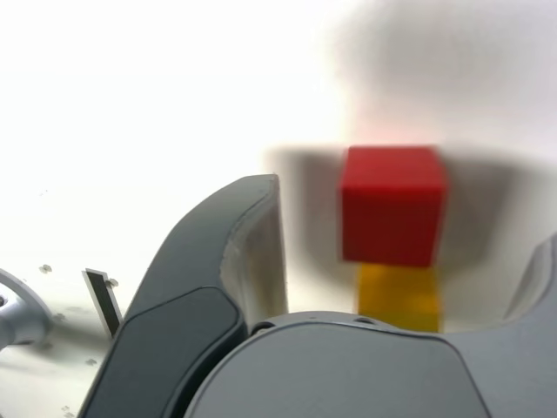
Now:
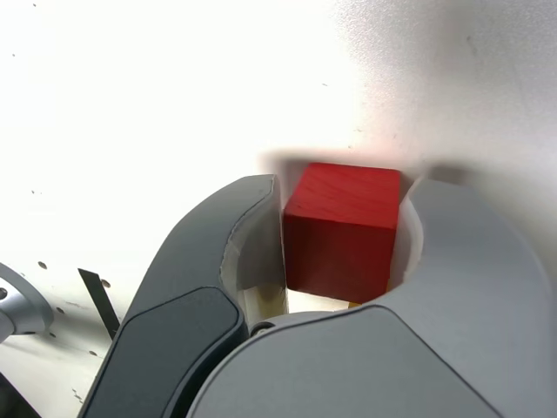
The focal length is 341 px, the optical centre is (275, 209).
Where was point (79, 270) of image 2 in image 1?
[86, 271]
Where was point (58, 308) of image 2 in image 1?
[59, 313]
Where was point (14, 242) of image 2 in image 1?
[19, 246]
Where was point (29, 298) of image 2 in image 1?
[29, 303]
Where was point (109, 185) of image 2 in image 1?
[123, 183]
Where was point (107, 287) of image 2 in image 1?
[114, 287]
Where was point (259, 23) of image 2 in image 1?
[272, 31]
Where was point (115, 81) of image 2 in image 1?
[138, 83]
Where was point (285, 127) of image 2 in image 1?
[291, 120]
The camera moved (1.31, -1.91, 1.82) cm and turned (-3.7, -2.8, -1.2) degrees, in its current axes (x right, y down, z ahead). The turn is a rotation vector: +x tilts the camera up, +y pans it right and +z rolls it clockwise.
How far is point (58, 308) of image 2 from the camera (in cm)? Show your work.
Same point in image 1: (59, 313)
Lens distortion: small
With the camera's turn undone = (59, 313) rotated by (3.7, 2.8, 1.2) degrees = (83, 283)
Disparity in x = 83 - 58 = 25 px
Pixels from centre = 83 - 275 = -192 px
Depth = (focal length · move right - pixels from centre · move ahead) / disparity = (341 · 1.31 - (-192) · 1.82) / 25 = (446.71 - (-349.44)) / 25 = 796.15 / 25 = 31.8 cm
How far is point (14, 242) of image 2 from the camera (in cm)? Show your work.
Same point in image 1: (19, 246)
Lens distortion: small
With the camera's turn undone = (19, 246) rotated by (3.7, 2.8, 1.2) degrees = (45, 218)
Disparity in x = 45 - 14 = 31 px
Pixels from centre = 45 - 275 = -230 px
Depth = (focal length · move right - pixels from centre · move ahead) / disparity = (341 · 1.31 - (-230) · 1.82) / 31 = (446.71 - (-418.6)) / 31 = 865.31 / 31 = 27.9 cm
